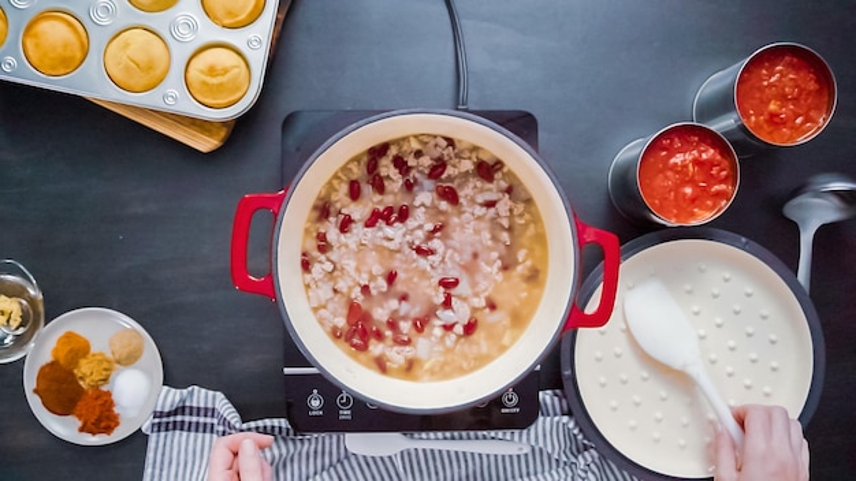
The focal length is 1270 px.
Relative to the camera, the red pot handle near [607, 278] sits at a depth of 1.19 m.
From the cornbread muffin near [137, 60] to the white serving spoon near [409, 443] it is 0.49 m.
The distance from the camera to the white serving spoon near [409, 443] is 1.34 m.
The cornbread muffin near [137, 60] is at a depth of 1.31 m.
From where the picture was taken, the spot at pixel [342, 345] is about 1.26 m away.
From where the picture was taken, the spot at pixel [276, 410] is about 1.39 m away.
